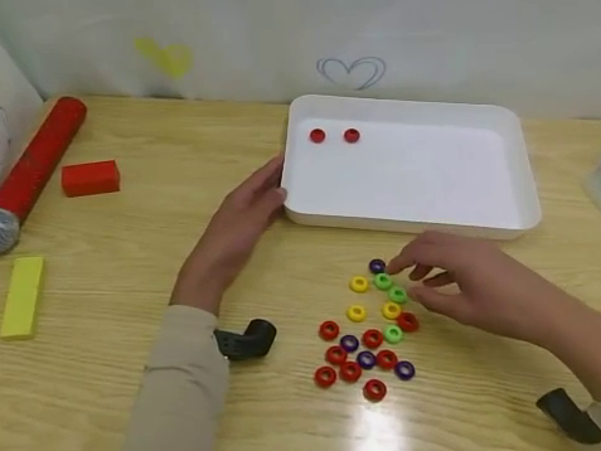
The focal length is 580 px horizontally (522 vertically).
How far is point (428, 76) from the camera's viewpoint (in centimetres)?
68.8

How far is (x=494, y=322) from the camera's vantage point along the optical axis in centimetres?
48.2

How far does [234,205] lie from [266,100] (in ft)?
0.74

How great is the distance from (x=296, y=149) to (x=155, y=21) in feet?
0.77

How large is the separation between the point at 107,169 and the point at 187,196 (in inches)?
3.87

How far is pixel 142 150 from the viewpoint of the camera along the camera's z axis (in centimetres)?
70.3

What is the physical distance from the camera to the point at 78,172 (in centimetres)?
64.4

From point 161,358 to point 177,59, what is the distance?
1.252 feet

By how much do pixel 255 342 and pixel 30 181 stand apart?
32.7 centimetres

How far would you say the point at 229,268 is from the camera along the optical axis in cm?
56.7

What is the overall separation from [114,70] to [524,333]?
1.801 feet

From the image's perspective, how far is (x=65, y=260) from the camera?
617 millimetres

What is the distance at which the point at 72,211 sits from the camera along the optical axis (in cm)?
64.9

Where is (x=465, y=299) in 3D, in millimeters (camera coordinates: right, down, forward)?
(131, 64, 494)

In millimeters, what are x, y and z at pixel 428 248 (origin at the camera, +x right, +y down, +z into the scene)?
(111, 20, 528)

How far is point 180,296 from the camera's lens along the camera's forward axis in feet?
1.77

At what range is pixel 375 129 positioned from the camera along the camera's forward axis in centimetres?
71.1

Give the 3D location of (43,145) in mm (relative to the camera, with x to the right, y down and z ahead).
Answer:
(-298, -101, 651)
